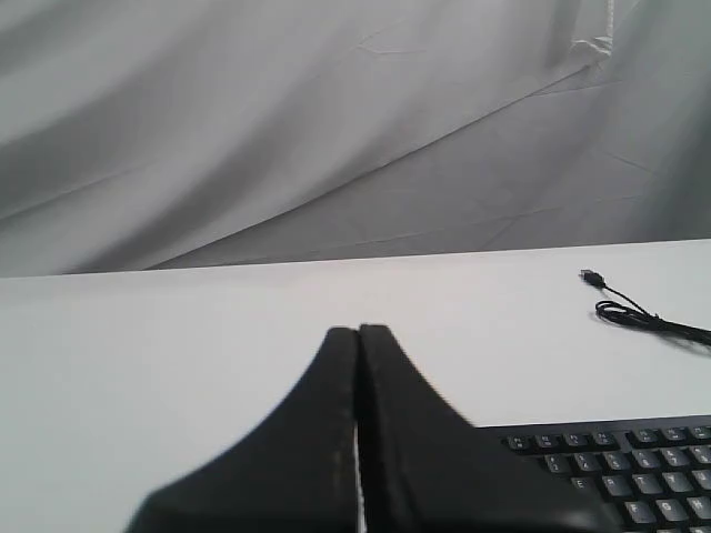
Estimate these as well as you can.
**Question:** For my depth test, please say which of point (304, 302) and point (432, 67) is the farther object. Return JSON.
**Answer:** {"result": "point (432, 67)"}

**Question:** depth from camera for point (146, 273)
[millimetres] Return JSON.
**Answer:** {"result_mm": 512}

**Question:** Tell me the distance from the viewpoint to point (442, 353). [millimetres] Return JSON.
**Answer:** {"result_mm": 365}

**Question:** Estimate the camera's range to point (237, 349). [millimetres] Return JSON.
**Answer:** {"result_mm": 400}

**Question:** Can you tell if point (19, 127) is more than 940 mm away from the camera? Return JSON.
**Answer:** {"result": false}

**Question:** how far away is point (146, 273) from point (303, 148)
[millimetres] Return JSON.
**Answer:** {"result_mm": 271}

